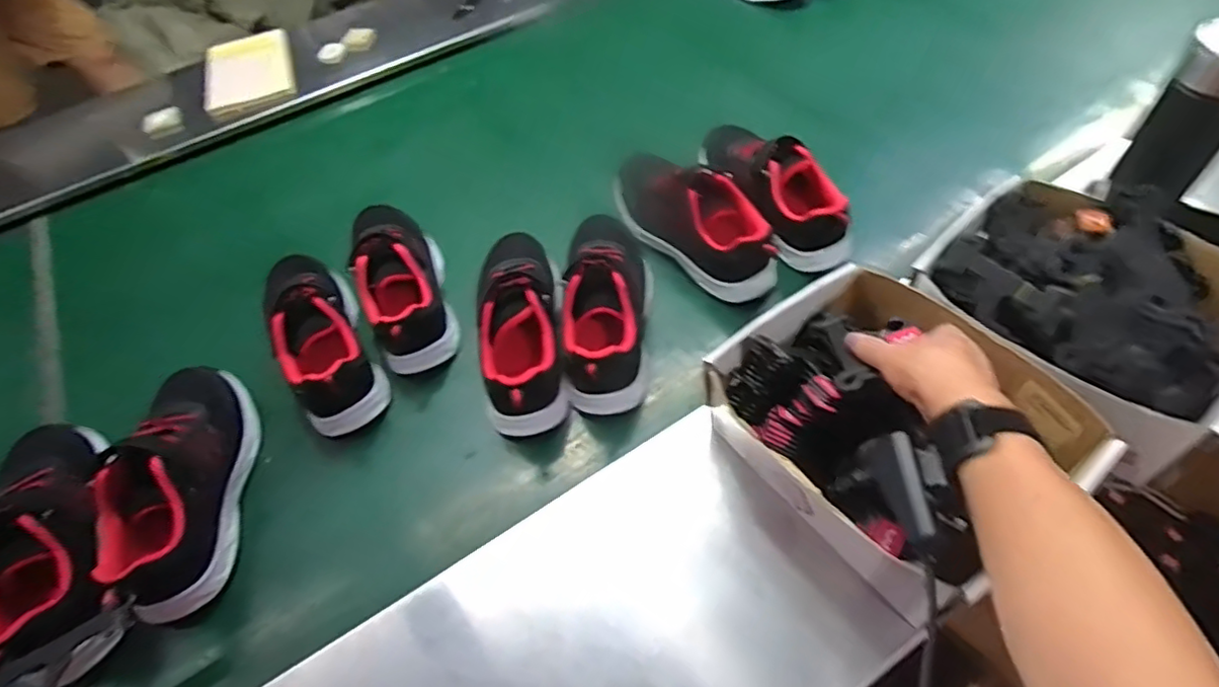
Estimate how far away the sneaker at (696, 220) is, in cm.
70.0
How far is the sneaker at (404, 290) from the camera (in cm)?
68.5
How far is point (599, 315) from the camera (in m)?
0.599
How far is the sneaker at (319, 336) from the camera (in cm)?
65.0
